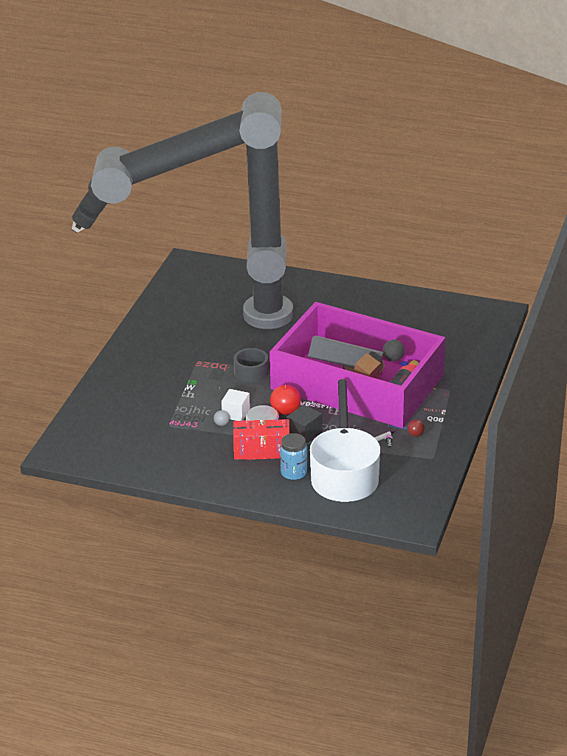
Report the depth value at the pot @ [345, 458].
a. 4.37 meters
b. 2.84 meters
a. 4.37 meters
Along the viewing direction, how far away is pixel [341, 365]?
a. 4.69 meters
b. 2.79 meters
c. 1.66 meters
a. 4.69 meters
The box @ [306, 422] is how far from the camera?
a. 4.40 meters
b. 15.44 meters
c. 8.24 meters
a. 4.40 meters
